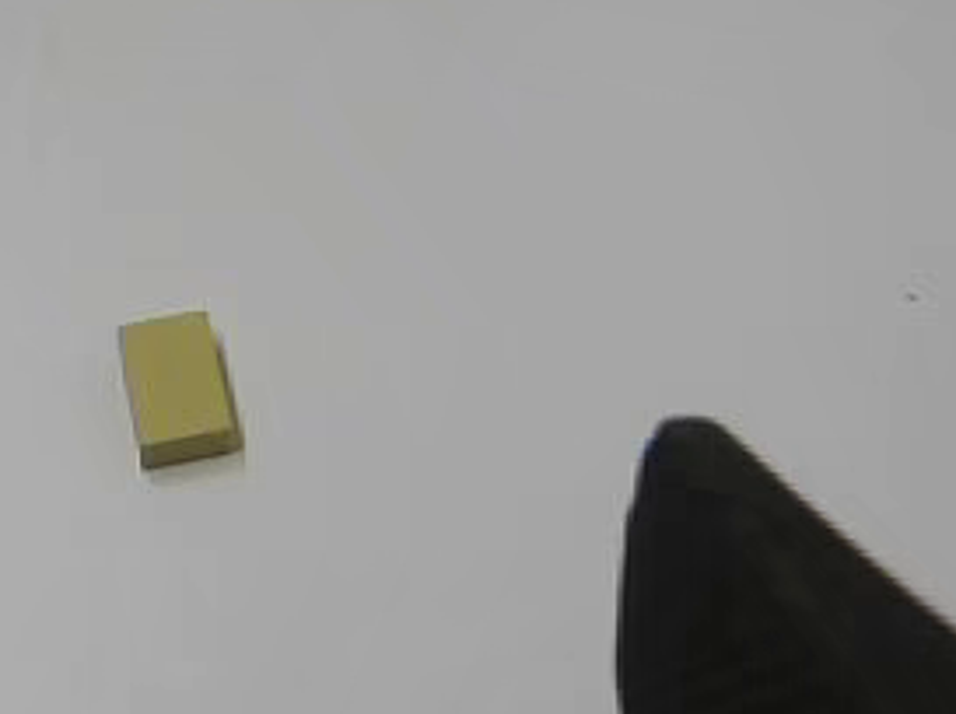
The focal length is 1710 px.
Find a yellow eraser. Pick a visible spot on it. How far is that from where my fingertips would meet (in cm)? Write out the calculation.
Where the fingertips would meet: pixel (285, 564), depth ~ 12.1 cm
Yellow eraser: pixel (173, 365), depth ~ 37.8 cm
Forward = object depth - fingertip depth = 37.8 - 12.1 = 25.7 cm
Right of the fingertips ~ -2.7 cm
Down from the fingertips ~ 1.0 cm
Straight-line distance = sqrt(forward**2 + right**2 + down**2) = sqrt(25.7**2 + (-2.7)**2 + 1.0**2) = 25.9 cm
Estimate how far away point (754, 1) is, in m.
0.463
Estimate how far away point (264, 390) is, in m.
0.387
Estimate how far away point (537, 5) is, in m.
0.461
